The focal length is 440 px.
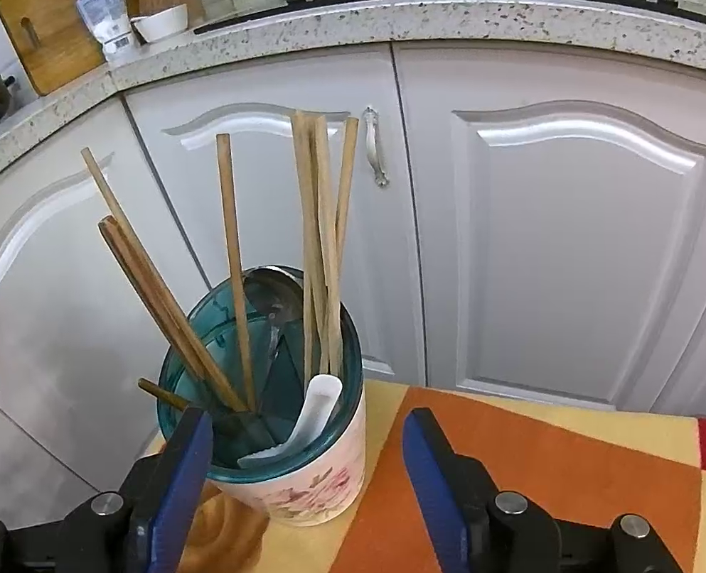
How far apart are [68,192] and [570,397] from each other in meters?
0.89

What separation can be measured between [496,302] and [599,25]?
416 millimetres

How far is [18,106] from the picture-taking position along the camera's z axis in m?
0.70

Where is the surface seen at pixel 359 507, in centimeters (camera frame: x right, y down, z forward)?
(0.8, 15.5, 28.2)

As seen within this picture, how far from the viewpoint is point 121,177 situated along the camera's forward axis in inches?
24.91

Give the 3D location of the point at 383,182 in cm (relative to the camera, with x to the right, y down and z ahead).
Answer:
(4.1, -13.5, 55.5)

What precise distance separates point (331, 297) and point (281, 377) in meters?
0.08

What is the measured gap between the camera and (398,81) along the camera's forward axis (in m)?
0.46

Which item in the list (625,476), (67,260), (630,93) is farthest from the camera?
(67,260)

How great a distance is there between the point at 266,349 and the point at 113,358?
0.54 m

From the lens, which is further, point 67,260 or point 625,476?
point 67,260

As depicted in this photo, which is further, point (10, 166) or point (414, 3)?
point (10, 166)

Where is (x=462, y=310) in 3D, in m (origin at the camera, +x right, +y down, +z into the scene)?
(0.170, 0.036, 0.665)

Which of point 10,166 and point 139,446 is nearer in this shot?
point 10,166

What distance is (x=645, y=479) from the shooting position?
0.25 m

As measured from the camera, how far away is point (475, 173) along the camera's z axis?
1.650 ft

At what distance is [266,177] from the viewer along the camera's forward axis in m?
0.62

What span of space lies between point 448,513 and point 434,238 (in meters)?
0.53

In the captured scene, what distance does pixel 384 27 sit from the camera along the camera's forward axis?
0.39m

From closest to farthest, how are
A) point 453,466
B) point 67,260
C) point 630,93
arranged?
point 453,466
point 630,93
point 67,260

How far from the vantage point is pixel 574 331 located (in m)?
0.60

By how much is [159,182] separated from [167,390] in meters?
0.59

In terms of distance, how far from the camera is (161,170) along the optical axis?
688 mm
